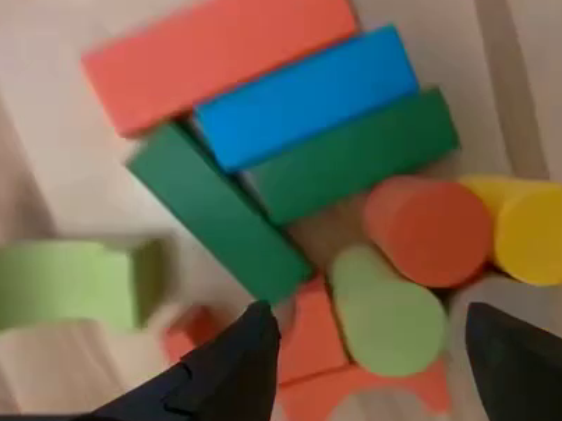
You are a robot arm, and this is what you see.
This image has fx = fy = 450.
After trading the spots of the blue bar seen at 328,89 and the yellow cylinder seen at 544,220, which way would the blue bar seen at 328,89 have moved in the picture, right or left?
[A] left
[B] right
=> [B] right
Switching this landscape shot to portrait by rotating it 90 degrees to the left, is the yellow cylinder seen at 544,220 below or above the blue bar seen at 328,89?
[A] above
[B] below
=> [A] above
